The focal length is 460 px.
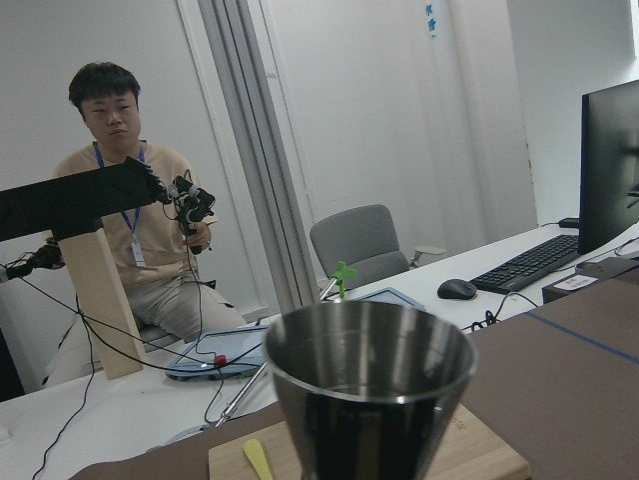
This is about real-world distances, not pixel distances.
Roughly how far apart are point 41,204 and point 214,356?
1.851ft

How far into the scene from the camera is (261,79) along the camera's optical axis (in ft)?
2.069

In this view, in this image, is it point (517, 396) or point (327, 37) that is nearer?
point (517, 396)

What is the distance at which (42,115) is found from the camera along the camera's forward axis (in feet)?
7.406

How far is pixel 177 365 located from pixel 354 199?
72.73 inches

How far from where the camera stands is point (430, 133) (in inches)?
113.46

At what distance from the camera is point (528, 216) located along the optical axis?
7.872 feet

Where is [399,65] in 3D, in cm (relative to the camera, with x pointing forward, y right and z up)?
(278.4, 47.9, 106.2)

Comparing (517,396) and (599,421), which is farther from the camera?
(517,396)

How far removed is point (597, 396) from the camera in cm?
57.9

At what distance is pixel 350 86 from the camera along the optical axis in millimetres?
2712

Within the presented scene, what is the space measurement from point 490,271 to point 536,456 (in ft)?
2.798

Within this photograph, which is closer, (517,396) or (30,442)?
(517,396)

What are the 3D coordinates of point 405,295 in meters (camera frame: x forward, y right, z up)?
(1.342, 0.248, -0.152)

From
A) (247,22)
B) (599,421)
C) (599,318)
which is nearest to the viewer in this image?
(599,421)

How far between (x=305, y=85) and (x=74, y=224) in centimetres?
177.1

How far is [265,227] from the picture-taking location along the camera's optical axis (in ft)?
2.173

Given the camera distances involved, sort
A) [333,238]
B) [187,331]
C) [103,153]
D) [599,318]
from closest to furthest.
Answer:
1. [599,318]
2. [187,331]
3. [103,153]
4. [333,238]

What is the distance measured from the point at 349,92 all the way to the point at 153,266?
5.284 feet

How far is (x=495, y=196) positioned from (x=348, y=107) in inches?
38.46

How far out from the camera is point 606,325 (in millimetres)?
734

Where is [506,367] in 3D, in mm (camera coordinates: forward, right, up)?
(688, 277, -185)

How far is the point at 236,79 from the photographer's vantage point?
0.621 m
